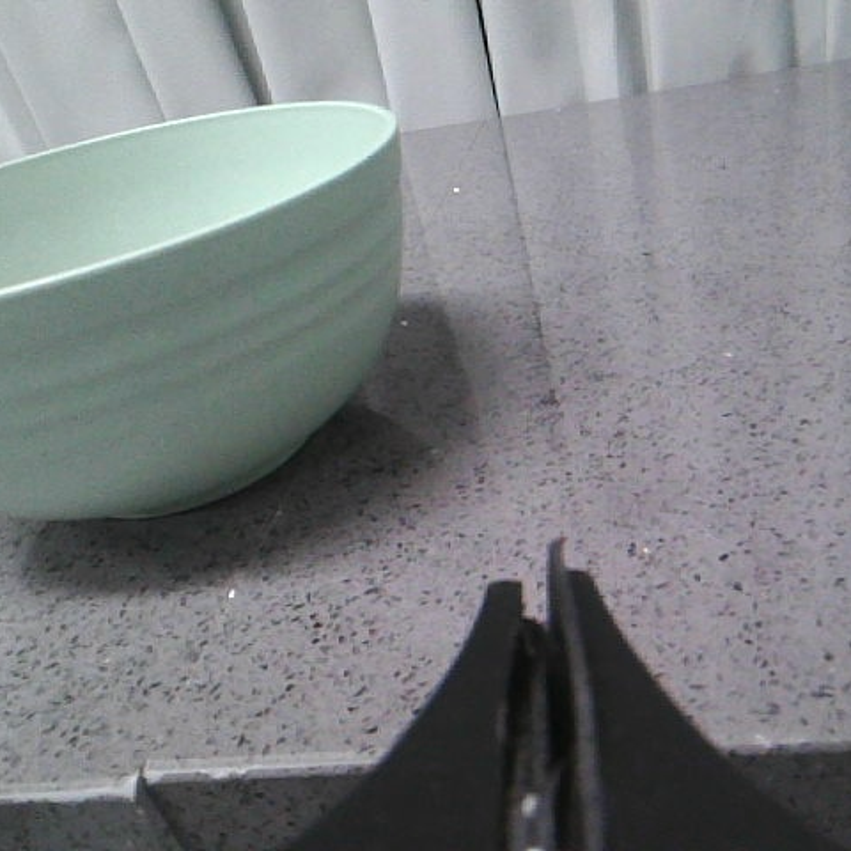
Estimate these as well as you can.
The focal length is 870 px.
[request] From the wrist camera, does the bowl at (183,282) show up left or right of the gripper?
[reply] left
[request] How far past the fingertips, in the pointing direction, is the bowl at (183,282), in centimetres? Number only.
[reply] 10.6
